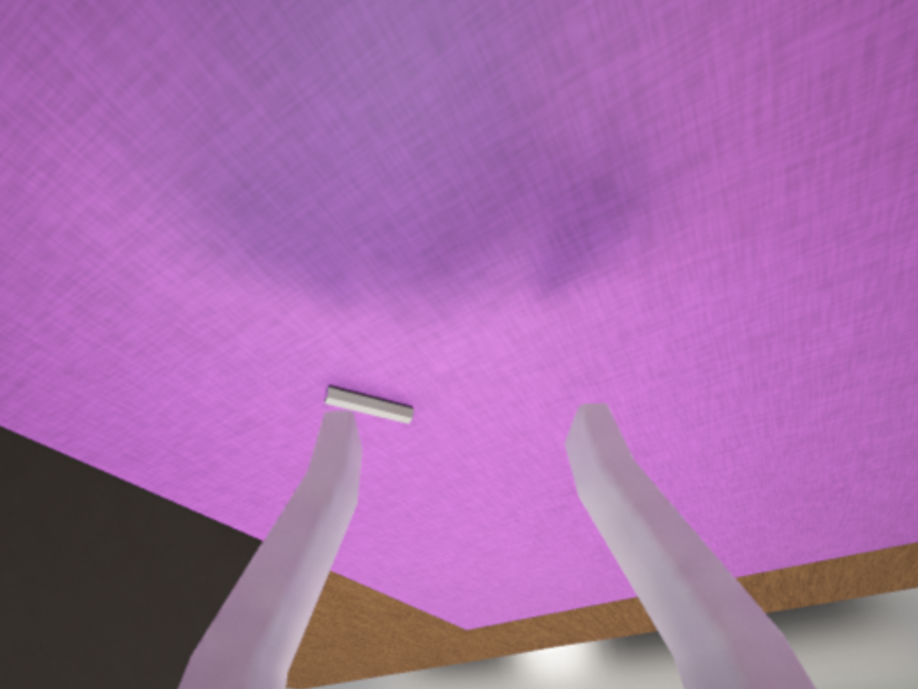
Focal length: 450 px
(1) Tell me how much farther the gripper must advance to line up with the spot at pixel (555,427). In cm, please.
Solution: 5.0 cm
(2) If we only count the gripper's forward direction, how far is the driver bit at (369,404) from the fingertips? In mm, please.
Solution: 45 mm
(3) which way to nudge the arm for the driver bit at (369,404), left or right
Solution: left
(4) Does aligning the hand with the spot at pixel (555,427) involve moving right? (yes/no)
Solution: yes
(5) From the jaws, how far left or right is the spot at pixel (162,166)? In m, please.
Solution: left by 0.082 m
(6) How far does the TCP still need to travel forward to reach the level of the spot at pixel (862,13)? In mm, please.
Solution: 55 mm
